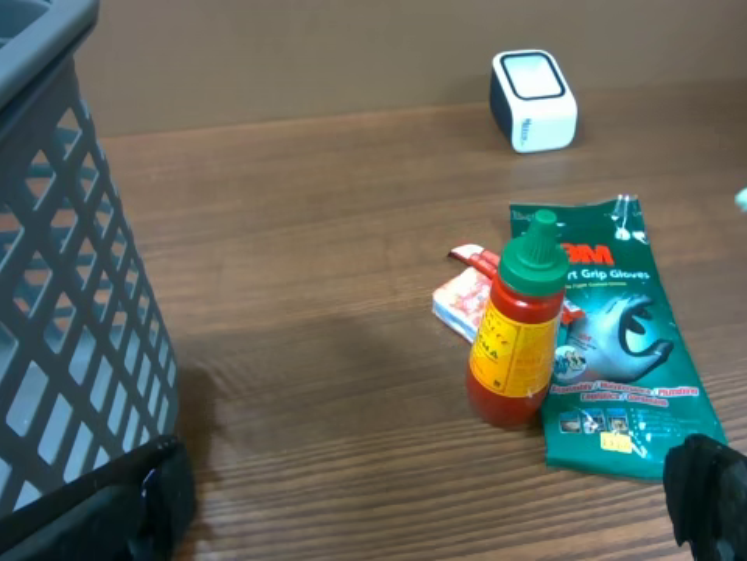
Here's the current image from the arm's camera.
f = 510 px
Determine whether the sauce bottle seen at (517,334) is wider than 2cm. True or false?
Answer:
True.
